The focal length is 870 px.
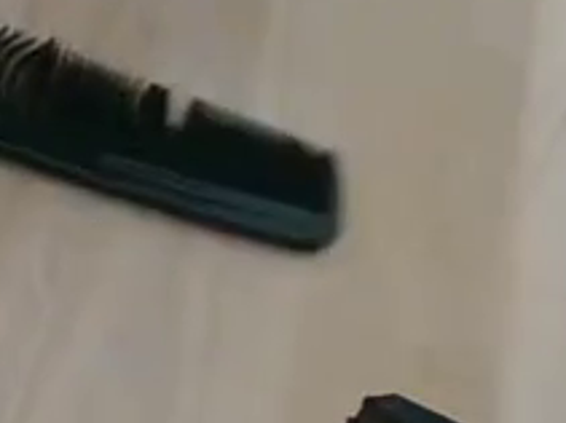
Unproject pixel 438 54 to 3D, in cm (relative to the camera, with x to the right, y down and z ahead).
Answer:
(3.6, -3.9, 23.4)

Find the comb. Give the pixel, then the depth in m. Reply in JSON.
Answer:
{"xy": [30, 92], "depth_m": 0.173}

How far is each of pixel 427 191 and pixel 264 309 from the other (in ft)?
0.182

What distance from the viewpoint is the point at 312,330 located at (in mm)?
182

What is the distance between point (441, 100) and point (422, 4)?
0.029 m

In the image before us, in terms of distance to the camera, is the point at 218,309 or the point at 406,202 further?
the point at 406,202

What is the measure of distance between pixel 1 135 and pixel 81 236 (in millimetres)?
26

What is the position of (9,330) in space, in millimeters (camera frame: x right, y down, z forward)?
(-50, 22, 151)

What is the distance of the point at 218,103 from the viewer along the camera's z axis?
195mm

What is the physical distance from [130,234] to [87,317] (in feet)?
0.067

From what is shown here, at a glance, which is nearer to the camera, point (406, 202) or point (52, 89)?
point (52, 89)

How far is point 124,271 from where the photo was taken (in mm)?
167

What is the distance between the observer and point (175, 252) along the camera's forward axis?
0.573ft

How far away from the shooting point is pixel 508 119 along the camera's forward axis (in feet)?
0.772

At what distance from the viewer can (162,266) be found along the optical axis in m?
0.172

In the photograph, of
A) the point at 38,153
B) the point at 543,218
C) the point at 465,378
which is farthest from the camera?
the point at 543,218

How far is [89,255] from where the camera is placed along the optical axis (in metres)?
0.165

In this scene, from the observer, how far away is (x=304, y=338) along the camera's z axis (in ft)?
0.591
